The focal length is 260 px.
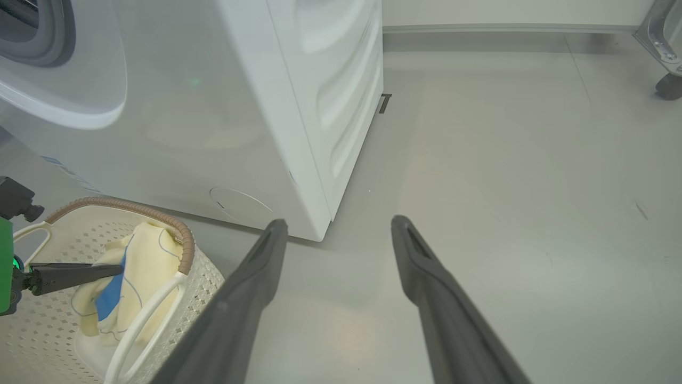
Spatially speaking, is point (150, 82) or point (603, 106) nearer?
point (150, 82)

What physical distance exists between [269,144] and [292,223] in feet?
0.495

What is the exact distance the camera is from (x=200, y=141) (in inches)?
10.79

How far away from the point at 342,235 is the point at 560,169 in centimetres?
39.9

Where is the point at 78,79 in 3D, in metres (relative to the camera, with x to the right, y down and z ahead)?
(-0.301, -0.127, 0.286)

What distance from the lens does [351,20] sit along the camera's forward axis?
0.359 metres

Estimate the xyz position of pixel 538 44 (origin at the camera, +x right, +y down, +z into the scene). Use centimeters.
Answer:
(55.6, -41.2, 72.0)

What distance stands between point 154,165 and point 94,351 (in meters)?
0.282

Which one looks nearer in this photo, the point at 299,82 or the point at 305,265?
the point at 299,82

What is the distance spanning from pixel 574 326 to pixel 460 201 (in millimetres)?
216

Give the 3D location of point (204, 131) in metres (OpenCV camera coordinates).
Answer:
(-0.135, -0.058, 0.258)

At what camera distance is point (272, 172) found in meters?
0.282

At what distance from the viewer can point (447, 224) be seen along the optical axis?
1.375 ft

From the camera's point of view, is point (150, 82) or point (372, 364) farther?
point (372, 364)

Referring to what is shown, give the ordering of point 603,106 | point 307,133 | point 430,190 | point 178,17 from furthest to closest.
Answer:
point 603,106 > point 430,190 > point 307,133 > point 178,17

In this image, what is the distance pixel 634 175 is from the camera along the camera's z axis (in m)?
0.423

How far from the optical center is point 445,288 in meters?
0.078

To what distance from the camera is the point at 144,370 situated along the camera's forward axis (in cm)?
23.9

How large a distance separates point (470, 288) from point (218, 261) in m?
0.384

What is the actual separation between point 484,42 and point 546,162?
0.489 metres

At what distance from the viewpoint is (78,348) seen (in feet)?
1.179

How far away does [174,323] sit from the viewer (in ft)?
0.869

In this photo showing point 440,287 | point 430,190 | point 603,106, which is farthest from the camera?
point 603,106
